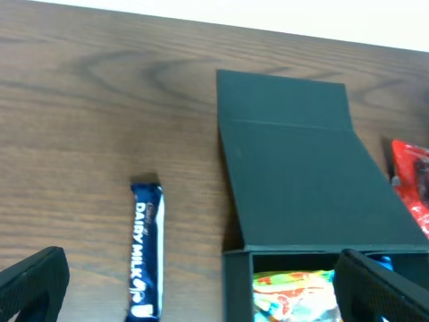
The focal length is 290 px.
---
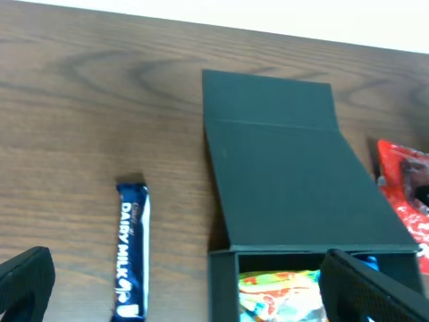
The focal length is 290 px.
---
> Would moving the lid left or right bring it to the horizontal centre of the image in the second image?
left
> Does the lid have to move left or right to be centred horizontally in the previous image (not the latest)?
left
